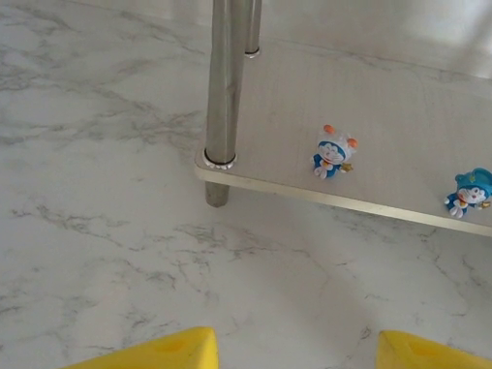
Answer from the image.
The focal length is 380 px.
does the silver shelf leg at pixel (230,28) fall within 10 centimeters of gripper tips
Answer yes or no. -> No.
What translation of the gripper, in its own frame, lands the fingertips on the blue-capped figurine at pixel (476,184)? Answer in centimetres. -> 15.1 centimeters right, 5.3 centimeters down, 23.8 centimeters forward.
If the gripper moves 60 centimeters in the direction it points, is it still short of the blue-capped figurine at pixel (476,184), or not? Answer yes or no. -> No.
